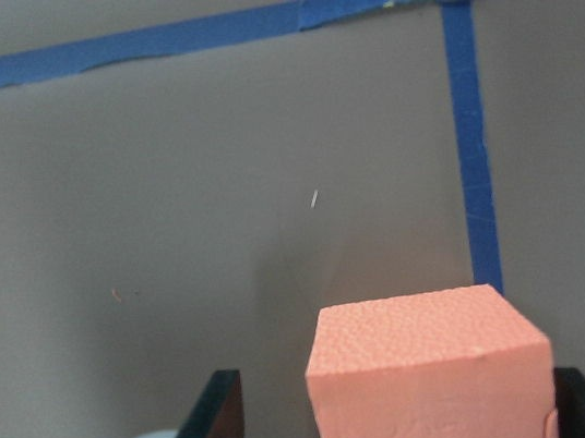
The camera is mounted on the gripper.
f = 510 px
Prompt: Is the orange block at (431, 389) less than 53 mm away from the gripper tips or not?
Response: yes

